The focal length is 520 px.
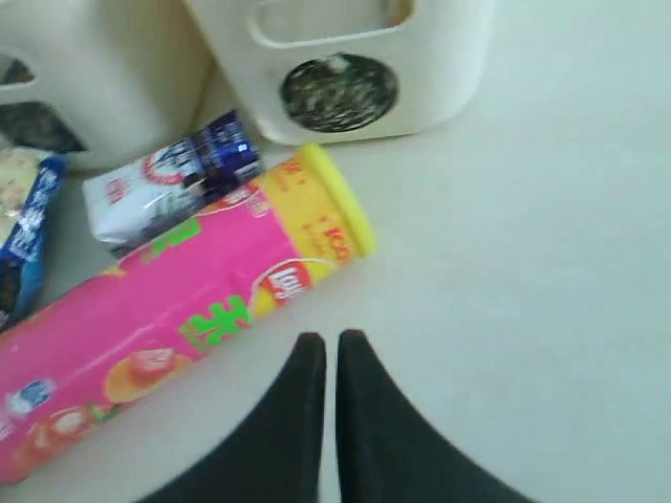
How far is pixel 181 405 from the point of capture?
288 millimetres

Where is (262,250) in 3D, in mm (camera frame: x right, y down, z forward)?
(-36, 11, 256)

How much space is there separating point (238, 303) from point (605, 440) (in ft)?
0.598

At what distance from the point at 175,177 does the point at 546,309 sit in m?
0.223

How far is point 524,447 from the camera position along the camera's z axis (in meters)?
0.242

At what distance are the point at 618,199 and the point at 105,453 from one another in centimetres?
31.7

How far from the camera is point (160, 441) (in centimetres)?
28.0

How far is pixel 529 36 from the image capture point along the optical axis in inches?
14.76

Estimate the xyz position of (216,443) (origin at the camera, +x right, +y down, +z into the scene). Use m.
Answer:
(-0.062, 0.113, 0.273)

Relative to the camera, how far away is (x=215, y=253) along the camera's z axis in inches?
10.12

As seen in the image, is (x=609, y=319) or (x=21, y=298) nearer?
(x=609, y=319)

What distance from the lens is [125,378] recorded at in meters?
0.257

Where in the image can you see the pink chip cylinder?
(156,326)

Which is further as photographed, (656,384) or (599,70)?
(599,70)

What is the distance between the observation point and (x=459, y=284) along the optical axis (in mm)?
290

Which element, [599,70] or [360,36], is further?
[599,70]

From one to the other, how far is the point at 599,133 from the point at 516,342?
147 millimetres

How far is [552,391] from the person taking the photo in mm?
252
